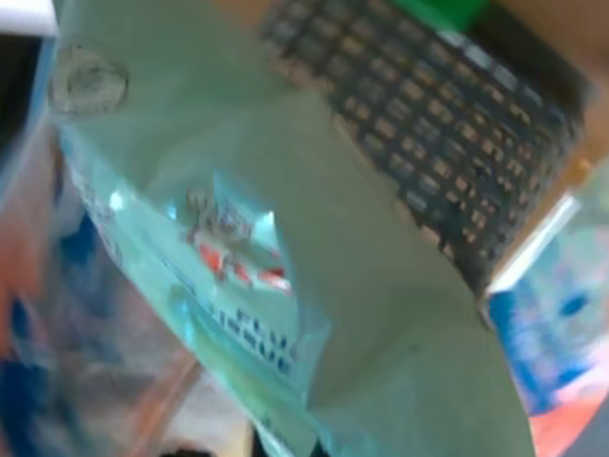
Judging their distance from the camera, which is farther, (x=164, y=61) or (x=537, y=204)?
(x=537, y=204)

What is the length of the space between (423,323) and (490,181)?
1.823ft

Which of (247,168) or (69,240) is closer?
(247,168)

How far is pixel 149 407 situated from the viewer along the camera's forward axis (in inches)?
42.65

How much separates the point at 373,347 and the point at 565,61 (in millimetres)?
582

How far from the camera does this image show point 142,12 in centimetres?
9.5

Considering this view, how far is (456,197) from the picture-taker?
0.59m

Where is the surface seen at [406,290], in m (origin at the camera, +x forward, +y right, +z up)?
(0.071, 0.013, -0.008)

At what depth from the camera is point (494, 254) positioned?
24.17 inches

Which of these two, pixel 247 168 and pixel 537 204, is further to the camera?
pixel 537 204

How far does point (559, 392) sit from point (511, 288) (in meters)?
0.23

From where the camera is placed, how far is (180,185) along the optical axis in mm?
82

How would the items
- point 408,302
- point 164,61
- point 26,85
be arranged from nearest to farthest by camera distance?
point 408,302 < point 164,61 < point 26,85

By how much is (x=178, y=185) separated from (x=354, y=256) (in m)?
0.03

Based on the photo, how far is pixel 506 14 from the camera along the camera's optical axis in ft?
1.80

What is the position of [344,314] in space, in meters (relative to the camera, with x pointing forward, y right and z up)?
(0.069, 0.005, -0.011)

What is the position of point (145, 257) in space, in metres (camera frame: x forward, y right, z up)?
(0.091, -0.024, -0.005)

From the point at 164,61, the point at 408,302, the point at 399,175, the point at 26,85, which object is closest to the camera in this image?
the point at 408,302

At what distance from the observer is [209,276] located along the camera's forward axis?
0.270ft

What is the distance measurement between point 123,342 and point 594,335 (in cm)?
86.6

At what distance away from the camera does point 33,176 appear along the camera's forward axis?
3.339 ft

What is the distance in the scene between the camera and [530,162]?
58.6 centimetres

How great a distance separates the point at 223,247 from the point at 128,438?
114.0 centimetres
